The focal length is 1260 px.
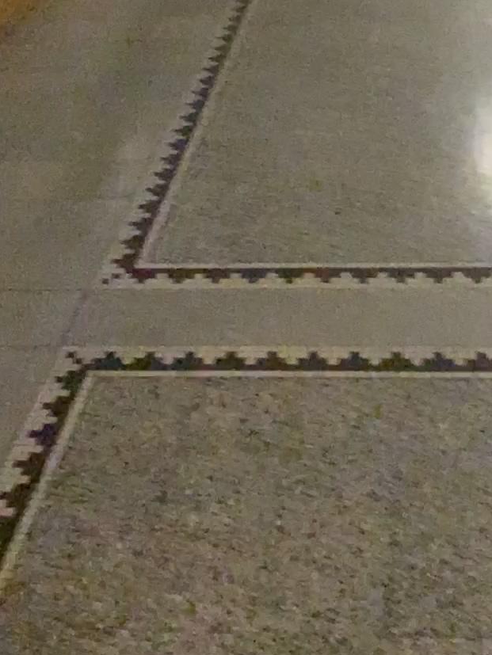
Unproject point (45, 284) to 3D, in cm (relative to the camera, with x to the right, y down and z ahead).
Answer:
(-43, -10, 277)

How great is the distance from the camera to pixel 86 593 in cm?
203

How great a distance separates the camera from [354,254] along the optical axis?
2749mm

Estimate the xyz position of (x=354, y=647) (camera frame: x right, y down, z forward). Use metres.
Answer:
(0.16, 0.46, 1.88)

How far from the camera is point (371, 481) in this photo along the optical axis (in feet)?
7.12

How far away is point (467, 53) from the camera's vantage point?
357 centimetres

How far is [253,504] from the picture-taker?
2154mm

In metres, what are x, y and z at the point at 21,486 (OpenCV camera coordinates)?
(-0.38, 0.27, 2.25)

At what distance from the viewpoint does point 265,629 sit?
193 centimetres

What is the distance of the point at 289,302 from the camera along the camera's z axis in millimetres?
2624

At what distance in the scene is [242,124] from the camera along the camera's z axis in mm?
3329

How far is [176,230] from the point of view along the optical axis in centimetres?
291
